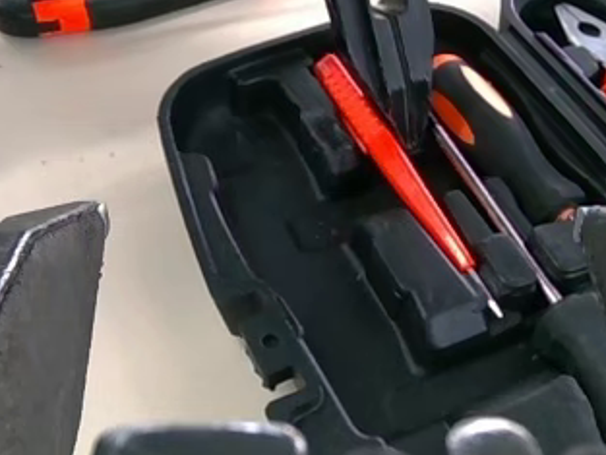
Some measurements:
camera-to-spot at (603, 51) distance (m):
0.300
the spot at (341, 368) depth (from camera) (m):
0.231
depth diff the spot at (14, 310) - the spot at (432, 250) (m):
-0.175
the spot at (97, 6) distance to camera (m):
0.326
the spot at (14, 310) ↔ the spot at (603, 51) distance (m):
0.283
